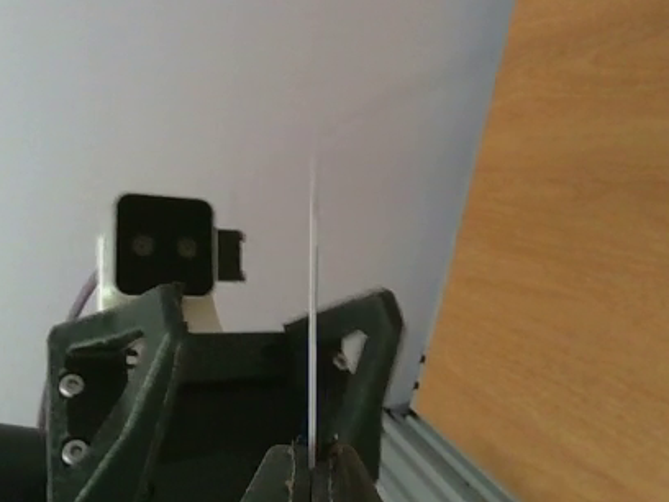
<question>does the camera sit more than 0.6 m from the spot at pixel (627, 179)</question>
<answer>no</answer>
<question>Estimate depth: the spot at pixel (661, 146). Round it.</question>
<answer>Approximately 0.42 m.</answer>
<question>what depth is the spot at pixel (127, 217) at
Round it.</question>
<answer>It's 0.25 m away.</answer>
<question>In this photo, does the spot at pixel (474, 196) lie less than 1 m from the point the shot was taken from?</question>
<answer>yes</answer>
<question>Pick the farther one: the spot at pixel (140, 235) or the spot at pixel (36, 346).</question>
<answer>The spot at pixel (36, 346) lies farther out.</answer>
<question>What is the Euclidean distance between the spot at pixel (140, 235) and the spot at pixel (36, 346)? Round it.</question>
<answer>0.43 m or so.</answer>
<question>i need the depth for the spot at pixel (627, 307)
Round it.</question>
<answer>Somewhere near 0.42 m.</answer>
